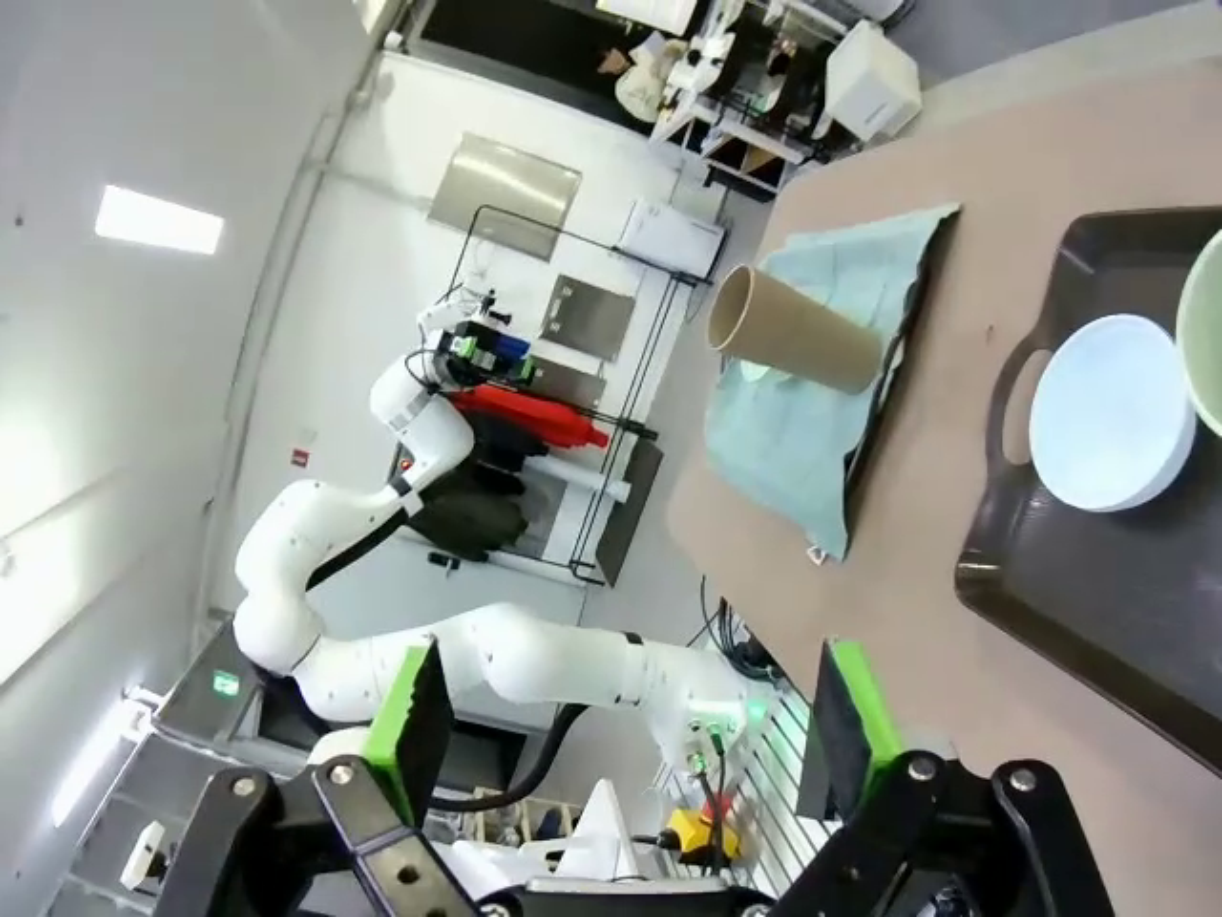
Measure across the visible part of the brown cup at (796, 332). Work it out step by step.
Actual size ≈ 7.1 cm
Endpoints: (784, 369), (809, 296)
Apparent size = √((809 - 784)² + (369 - 296)²) = 77 px
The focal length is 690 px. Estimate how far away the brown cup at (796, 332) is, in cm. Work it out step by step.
Depth = focal length · actual size / apparent size = 690 · 7.1 / 77 = 63.6 cm
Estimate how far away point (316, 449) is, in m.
3.93
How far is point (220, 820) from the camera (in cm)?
7.8
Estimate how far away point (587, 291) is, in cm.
401.9
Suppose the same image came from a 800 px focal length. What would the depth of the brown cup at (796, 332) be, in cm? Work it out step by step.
Depth = focal length · actual size / apparent size = 800 · 7.1 / 77 = 73.8 cm
